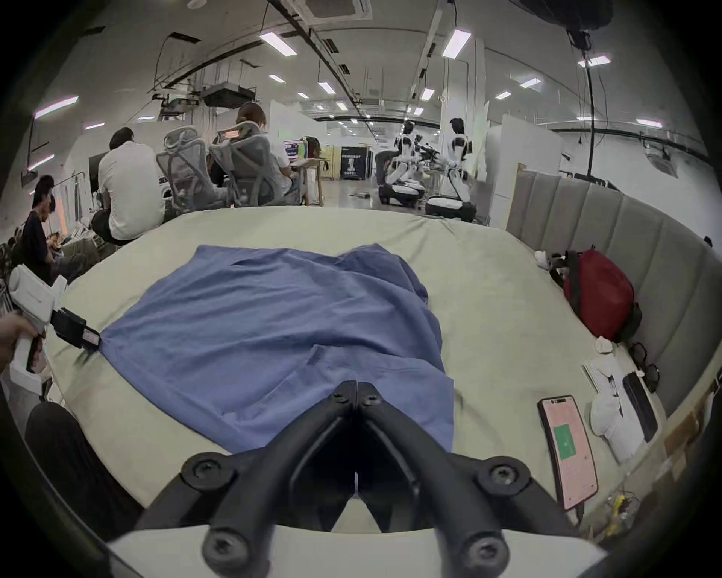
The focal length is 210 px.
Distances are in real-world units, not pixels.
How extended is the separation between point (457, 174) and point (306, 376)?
3.134 metres

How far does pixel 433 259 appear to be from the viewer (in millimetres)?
543

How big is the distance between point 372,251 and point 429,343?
0.241 m

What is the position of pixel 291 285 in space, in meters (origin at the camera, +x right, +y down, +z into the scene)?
(-0.131, -0.007, 0.393)

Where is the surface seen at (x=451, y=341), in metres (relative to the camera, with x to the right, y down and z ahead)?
(0.135, 0.079, 0.297)

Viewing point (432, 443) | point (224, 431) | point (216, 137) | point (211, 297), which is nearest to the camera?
point (432, 443)

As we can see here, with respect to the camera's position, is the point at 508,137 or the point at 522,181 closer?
the point at 522,181

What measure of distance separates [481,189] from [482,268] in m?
3.259

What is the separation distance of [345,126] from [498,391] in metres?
8.203

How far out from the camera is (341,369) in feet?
0.789

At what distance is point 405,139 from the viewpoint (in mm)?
2960

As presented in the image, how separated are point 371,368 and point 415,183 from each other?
169.98 inches

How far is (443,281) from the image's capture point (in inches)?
17.66

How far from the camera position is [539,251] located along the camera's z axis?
624 millimetres

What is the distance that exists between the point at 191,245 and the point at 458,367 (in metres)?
0.816

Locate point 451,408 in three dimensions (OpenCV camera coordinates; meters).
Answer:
(0.092, 0.121, 0.184)

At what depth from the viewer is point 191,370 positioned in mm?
211

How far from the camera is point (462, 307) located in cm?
37.0

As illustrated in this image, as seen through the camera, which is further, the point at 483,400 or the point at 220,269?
the point at 220,269

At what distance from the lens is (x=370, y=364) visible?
24.4cm

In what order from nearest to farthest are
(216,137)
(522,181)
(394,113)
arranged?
(522,181)
(216,137)
(394,113)

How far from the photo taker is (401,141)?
9.763ft

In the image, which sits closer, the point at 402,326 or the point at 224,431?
the point at 224,431
